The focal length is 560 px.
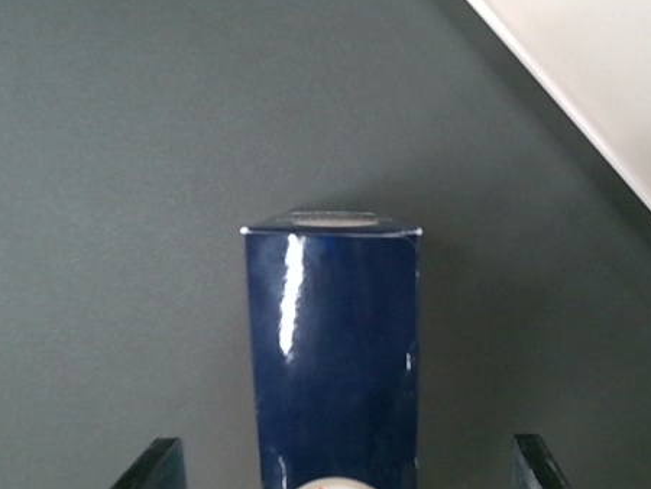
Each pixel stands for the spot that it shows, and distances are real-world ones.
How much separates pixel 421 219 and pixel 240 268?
0.08 m

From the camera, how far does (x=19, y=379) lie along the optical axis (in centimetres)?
24.4

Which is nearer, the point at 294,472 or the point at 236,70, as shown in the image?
the point at 294,472

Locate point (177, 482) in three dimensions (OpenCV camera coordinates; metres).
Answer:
(-0.038, 0.062, 0.148)

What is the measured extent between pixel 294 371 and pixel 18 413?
6.72 inches

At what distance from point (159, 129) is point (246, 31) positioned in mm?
53

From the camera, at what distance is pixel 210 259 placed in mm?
238

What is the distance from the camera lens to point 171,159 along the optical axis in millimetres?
237

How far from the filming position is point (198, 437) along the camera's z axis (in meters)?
0.24

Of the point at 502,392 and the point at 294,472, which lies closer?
the point at 294,472

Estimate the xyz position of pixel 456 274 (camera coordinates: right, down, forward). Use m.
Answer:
(0.057, 0.013, 0.237)

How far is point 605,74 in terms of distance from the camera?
226 millimetres

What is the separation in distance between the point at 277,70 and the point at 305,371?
0.14 metres

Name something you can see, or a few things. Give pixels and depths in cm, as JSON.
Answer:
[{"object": "cookie box", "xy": [336, 394], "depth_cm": 12.9}]

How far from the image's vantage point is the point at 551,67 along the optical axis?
0.745 ft

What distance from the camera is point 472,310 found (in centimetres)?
23.8

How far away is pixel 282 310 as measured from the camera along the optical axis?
0.13m

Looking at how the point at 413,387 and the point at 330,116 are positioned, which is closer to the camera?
the point at 413,387
